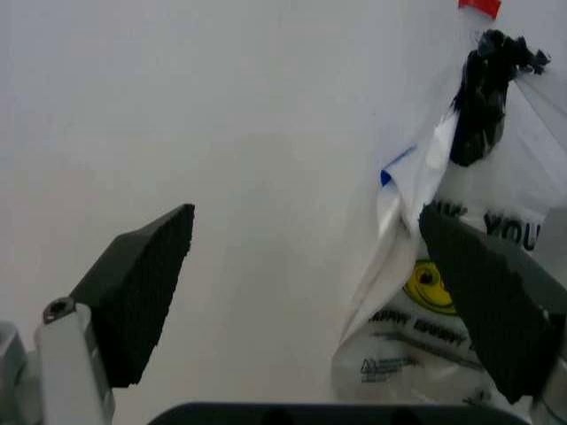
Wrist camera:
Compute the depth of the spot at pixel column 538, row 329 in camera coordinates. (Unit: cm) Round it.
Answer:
7 cm
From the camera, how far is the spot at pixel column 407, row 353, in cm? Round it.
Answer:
49 cm
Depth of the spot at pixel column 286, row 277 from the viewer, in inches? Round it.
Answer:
19 in
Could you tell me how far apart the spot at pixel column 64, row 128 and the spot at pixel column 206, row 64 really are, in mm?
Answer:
247 mm
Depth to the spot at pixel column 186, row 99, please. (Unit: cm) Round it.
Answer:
45 cm
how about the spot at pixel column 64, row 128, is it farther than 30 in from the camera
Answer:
no
